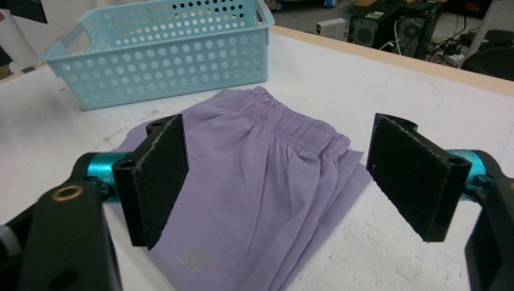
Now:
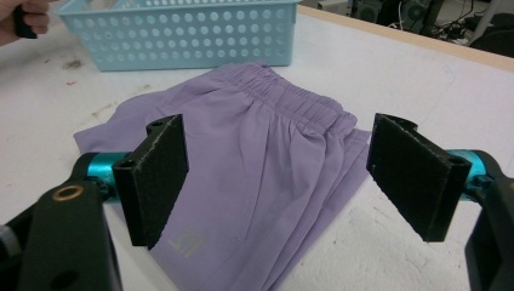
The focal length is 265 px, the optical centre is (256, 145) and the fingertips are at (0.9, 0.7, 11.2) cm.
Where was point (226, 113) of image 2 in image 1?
[228, 137]
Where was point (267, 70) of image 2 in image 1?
[266, 96]
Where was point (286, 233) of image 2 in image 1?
[285, 249]
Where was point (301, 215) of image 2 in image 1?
[298, 231]
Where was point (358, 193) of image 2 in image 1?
[351, 210]
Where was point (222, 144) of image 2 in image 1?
[225, 166]
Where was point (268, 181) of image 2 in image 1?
[268, 200]
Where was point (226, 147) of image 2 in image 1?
[228, 169]
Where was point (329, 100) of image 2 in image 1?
[323, 123]
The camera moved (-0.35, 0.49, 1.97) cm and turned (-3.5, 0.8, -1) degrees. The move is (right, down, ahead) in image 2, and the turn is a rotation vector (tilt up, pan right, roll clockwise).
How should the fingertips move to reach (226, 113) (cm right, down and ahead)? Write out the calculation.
Match in image 1: (228, 137)
Lens distortion: small
With the camera's turn undone = (228, 137) rotated by (3.5, -0.8, 1) degrees = (224, 120)
Shift in y = 120 - 113 = 7 px, too small to triangulate
Depth by eye: about 25.5 cm
Right of the camera = (x - centre x) * depth / focal length = (226 - 256) * 25.5 / 265 = -2.9 cm
Down from the camera = (y - centre y) * depth / focal length = (113 - 145) * 25.5 / 265 = -3.1 cm
From the fingertips = (right, down, depth) - fingertips = (-2.9, -3.1, 25.5) - (0.9, 0.7, 11.2) = (-3.8, -3.8, 14.3) cm
If I closed now, would that point be between the fingertips? no
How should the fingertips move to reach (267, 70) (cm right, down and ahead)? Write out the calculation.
Match in image 1: (266, 96)
Lens distortion: small
With the camera's turn undone = (266, 96) rotated by (3.5, -0.8, 1) degrees = (263, 79)
Shift in y = 79 - 70 = 9 px, too small to triangulate
Depth by eye: about 28.1 cm
Right of the camera = (x - centre x) * depth / focal length = (267 - 256) * 28.1 / 265 = 1.2 cm
Down from the camera = (y - centre y) * depth / focal length = (70 - 145) * 28.1 / 265 = -8.0 cm
From the fingertips = (right, down, depth) - fingertips = (1.2, -8.0, 28.1) - (0.9, 0.7, 11.2) = (0.3, -8.7, 16.9) cm
If I closed now, would that point be between the fingertips? no
